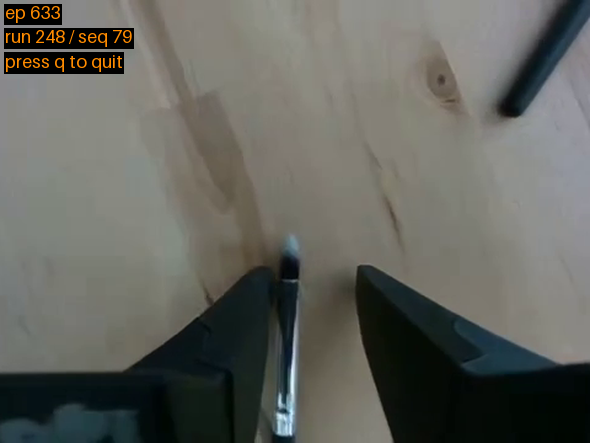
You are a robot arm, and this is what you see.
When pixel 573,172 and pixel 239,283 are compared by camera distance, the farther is pixel 573,172.
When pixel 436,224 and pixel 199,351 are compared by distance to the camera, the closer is pixel 199,351.
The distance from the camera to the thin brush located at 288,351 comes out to eleven centimetres.
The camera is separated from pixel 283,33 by eleven centimetres.
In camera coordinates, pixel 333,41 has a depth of eleven centimetres.
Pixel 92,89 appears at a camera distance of eleven centimetres.
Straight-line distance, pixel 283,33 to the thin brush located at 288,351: nine centimetres.
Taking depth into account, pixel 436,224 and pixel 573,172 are four centimetres apart.
